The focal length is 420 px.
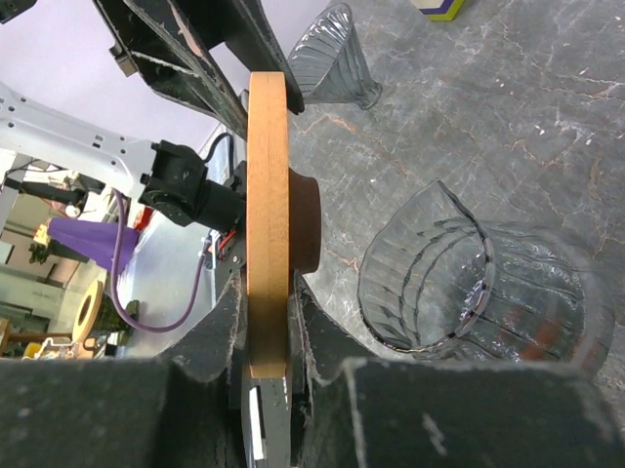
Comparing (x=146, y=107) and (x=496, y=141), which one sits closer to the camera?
(x=496, y=141)

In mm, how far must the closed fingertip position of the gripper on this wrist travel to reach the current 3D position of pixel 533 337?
132

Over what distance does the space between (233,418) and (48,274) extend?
21.323 ft

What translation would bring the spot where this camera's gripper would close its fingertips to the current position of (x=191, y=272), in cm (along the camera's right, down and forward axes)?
(-18.2, 4.5, 52.3)

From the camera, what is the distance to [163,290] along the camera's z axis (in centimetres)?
74.5

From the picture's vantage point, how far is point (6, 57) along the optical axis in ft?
2.156

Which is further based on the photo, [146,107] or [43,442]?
[146,107]

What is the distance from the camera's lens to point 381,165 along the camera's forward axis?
41.0 centimetres

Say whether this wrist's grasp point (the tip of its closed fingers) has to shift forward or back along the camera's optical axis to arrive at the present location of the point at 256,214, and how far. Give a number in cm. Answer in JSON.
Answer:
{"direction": "back", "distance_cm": 3.2}

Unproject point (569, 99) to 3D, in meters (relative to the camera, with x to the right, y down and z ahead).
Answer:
(0.166, -0.087, 0.288)

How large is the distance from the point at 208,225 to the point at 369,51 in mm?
300

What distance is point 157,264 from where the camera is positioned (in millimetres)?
823

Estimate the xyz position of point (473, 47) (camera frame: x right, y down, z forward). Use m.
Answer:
(0.136, -0.160, 0.372)

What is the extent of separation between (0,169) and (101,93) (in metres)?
0.260

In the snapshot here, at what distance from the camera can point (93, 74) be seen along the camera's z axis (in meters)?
0.713

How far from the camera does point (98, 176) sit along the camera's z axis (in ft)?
1.580

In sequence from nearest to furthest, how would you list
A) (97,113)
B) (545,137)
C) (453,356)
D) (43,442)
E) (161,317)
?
(43,442)
(453,356)
(545,137)
(161,317)
(97,113)

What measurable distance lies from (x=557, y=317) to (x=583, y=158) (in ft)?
0.377

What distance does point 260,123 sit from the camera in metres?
0.124

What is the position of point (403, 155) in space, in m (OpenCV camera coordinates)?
(0.081, -0.071, 0.389)

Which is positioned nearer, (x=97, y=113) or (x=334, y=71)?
(x=334, y=71)

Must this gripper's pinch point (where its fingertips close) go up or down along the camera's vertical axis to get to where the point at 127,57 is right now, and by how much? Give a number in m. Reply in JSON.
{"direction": "up", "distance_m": 0.110}

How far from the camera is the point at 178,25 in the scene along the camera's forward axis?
17.3cm

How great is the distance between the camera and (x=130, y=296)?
897 mm

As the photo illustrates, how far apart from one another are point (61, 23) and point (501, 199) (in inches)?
28.04

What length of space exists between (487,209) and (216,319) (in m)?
0.256

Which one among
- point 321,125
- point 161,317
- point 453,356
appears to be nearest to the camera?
point 453,356
